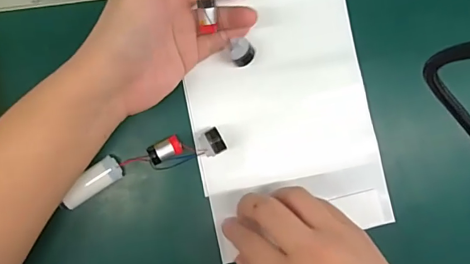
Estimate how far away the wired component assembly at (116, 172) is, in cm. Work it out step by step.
Edge pixels: (62, 200), (223, 139)
Physical size ≈ 13.8 cm
Apparent size = √((223 − 62)² + (200 − 139)²) = 172 px
Focal length ≈ 430 px
Distance = focal length × physical size / apparent size = 430 × 13.8 / 172 = 34.5 cm
